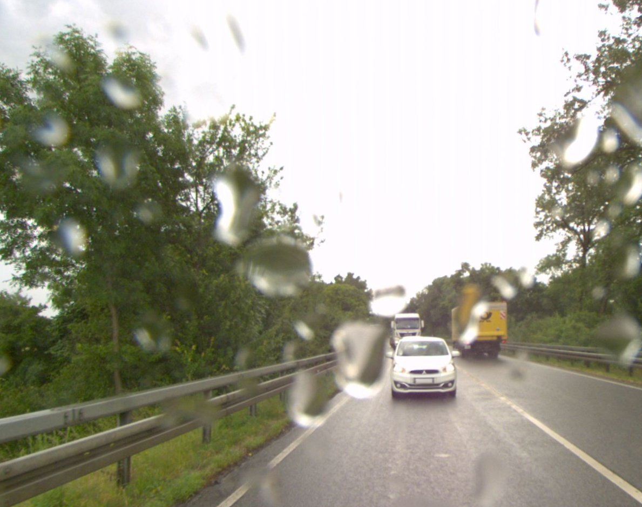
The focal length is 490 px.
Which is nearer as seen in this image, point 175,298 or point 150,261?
point 150,261

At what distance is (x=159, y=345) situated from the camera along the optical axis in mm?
13592

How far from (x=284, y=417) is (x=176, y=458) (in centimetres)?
316

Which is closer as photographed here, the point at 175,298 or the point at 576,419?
the point at 576,419

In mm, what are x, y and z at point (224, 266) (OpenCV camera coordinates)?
(-2880, 541, 16774)

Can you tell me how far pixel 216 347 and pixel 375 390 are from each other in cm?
464

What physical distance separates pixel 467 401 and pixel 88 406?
29.4 ft

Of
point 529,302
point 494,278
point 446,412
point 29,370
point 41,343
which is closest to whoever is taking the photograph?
point 446,412

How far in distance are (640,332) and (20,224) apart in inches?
820

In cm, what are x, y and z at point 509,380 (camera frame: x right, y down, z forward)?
(627, 412, 1499)

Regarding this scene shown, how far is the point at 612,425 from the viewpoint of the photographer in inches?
290

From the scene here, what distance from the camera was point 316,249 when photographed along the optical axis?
112 feet

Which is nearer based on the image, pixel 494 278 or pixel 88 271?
pixel 88 271

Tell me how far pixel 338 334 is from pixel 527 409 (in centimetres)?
2116

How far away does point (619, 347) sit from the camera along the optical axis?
18.0m

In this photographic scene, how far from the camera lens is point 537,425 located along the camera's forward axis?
766 cm

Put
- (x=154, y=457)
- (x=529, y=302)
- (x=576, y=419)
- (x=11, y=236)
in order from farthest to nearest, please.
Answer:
(x=529, y=302)
(x=11, y=236)
(x=576, y=419)
(x=154, y=457)

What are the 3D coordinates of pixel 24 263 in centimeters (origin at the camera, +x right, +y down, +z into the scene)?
(-663, 37, 1295)

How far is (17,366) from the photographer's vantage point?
21230 mm

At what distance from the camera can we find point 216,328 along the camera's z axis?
14.6 metres

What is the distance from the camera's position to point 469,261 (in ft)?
204

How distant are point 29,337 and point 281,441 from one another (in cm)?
1564

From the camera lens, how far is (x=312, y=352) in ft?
68.9
